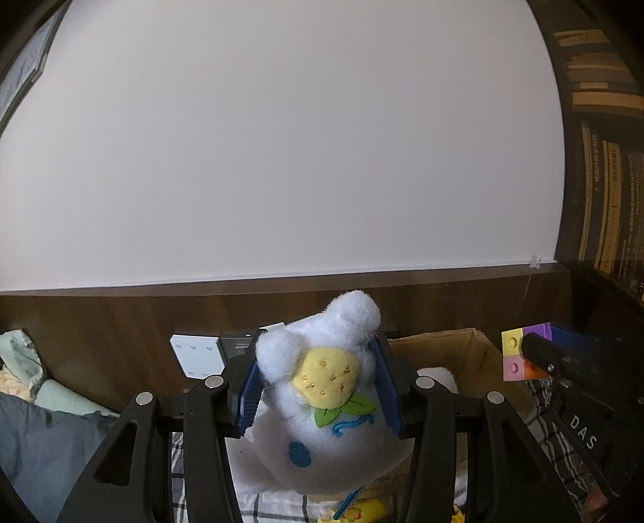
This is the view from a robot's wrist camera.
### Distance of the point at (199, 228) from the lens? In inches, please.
12.7 inches

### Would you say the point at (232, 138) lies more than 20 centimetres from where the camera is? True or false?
True

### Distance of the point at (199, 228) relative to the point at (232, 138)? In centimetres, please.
13.4 centimetres

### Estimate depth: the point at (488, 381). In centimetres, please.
23.8 centimetres

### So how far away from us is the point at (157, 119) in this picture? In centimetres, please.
25.5 centimetres

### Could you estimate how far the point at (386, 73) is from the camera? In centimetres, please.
24.0 centimetres

